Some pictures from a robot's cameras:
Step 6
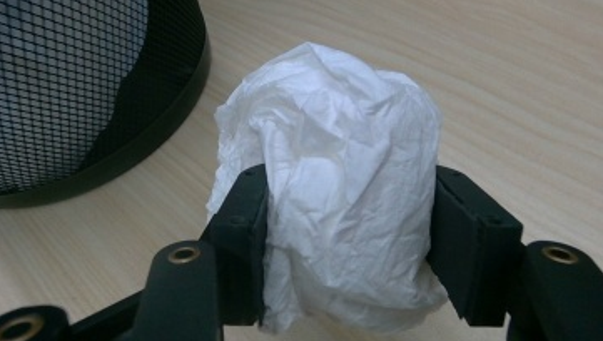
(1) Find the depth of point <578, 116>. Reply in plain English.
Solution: That's 18.6 cm.
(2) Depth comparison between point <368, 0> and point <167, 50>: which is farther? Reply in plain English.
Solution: That's point <368, 0>.
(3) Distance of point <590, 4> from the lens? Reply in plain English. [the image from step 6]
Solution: 22.8 cm from the camera.
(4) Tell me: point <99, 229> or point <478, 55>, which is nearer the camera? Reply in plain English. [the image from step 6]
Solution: The nearer one is point <99, 229>.
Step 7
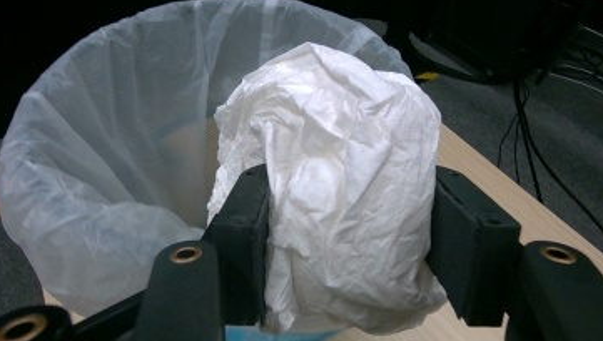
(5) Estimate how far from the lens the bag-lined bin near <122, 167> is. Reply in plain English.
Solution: The bag-lined bin near <122, 167> sits about 27.9 cm away.
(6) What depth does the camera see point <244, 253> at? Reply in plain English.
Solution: 7.2 cm, roughly.
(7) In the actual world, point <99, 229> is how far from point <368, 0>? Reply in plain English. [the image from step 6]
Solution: Straight line: 22.2 cm.
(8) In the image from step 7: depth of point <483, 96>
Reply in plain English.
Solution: The depth is 155.2 cm.
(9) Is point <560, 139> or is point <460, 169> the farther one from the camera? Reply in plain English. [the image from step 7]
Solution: Point <560, 139> sits farther back.
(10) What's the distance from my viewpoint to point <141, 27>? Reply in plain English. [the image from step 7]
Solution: It's 26.9 cm away.
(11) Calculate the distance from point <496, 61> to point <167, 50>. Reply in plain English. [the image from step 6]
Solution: I'd say 19.0 cm.
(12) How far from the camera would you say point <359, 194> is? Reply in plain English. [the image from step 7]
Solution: It's about 8.1 cm away.
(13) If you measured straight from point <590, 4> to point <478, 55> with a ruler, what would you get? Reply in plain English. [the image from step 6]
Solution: About 9.2 cm apart.
